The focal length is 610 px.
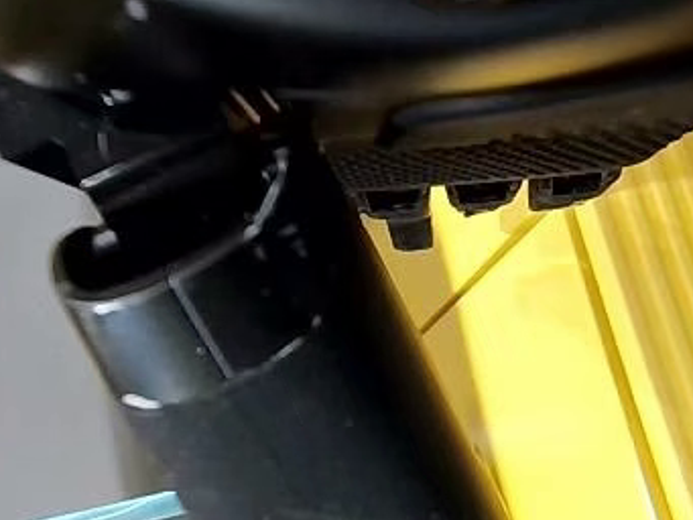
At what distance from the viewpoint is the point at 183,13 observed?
48 mm

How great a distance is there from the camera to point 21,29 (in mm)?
54

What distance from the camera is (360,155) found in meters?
0.069

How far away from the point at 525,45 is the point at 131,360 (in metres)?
0.042

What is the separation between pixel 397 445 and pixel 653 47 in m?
0.041

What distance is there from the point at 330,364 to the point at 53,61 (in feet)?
0.111

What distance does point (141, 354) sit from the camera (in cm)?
5.5

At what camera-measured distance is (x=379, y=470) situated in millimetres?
59

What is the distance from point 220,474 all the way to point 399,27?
0.042 metres

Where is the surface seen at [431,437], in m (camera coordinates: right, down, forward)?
(0.009, 0.019, 0.062)

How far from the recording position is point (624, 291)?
18.9cm

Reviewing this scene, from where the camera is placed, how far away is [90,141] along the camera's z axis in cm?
5.9

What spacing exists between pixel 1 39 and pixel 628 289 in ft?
0.595

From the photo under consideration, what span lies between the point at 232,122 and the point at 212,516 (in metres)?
0.038

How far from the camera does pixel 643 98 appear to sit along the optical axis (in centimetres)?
5.5

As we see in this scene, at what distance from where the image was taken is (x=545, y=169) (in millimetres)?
75

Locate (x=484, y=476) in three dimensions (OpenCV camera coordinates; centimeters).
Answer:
(1.7, 2.6, 7.0)

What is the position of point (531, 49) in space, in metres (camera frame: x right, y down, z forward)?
(0.015, -0.016, 0.049)
